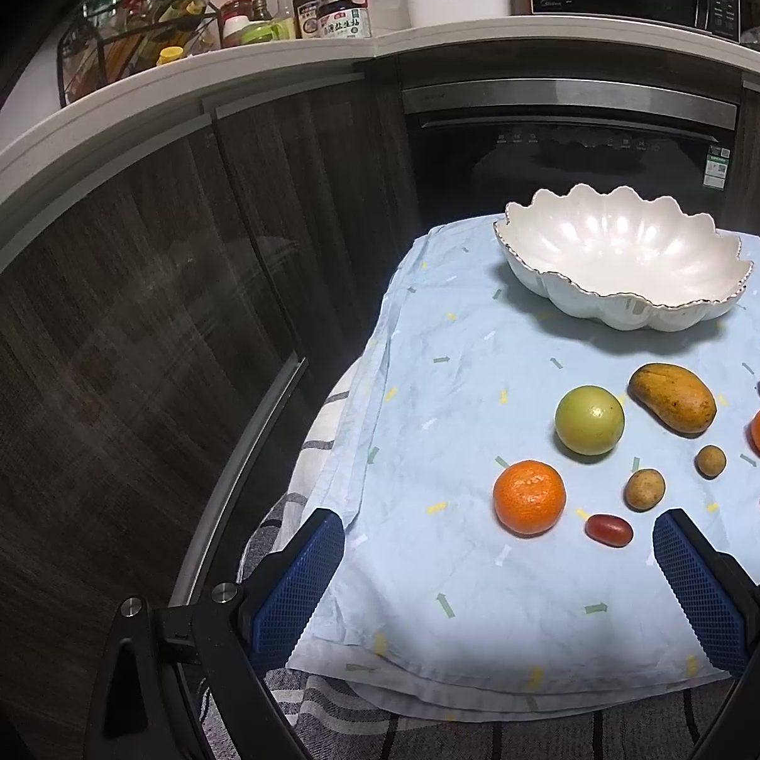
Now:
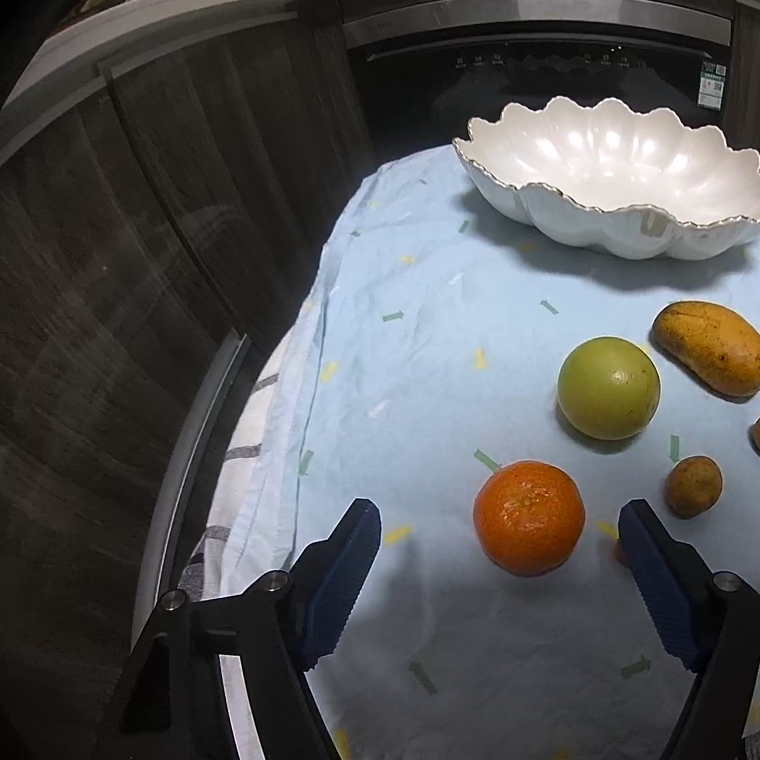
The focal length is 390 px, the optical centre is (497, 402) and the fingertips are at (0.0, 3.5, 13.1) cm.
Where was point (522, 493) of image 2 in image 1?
[526, 476]
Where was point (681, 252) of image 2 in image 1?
[658, 325]
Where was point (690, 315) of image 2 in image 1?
[656, 373]
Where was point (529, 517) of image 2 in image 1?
[530, 491]
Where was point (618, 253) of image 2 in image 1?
[611, 325]
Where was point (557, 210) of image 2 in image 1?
[567, 292]
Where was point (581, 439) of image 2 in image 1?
[569, 453]
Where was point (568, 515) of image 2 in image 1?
[556, 496]
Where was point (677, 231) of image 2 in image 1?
[653, 311]
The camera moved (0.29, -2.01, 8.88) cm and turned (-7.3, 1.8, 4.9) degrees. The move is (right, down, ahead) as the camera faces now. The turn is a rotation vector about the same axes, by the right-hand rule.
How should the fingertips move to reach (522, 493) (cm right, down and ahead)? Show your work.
Same point in image 1: (526, 476)
Lens distortion: small
With the camera's turn undone = (526, 476) rotated by (7.3, -1.8, -4.9) degrees = (517, 423)
Shift in y = 423 - 493 = -70 px
Pixels from centre = 423 - 402 = 21 px
Depth = (focal length × move down - pixels from centre × move ahead) / shift = (390 × (-2.01) - 21 × 8.88) / (-70) = (-783.9 - 186.48) / (-70) = -970.38 / (-70) = 13.9 cm
Right of the camera = (x - centre x) × depth / focal length = (522 - 497) × 13.9 / 390 = 0.9 cm
Down from the camera = (y - centre y) × depth / focal length = (493 - 402) × 13.9 / 390 = 3.2 cm
Offset = (right, down, depth) - fingertips = (0.9, 3.2, 13.9) - (0.0, 3.5, 13.1) = (0.9, -0.3, 0.8) cm
Would the fingertips close on that exact spot? maybe
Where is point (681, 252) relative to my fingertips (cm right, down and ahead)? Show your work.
Same point in image 1: (658, 325)
Lens distortion: too large to triangulate
Depth by eye ≈ 22.7 cm
Right of the camera ≈ 12.3 cm
Down from the camera ≈ -10.1 cm
Offset = (right, down, depth) - fingertips = (12.3, -10.1, 22.7) - (0.0, 3.5, 13.1) = (12.3, -13.6, 9.6) cm
Would the fingertips close on that exact spot? no
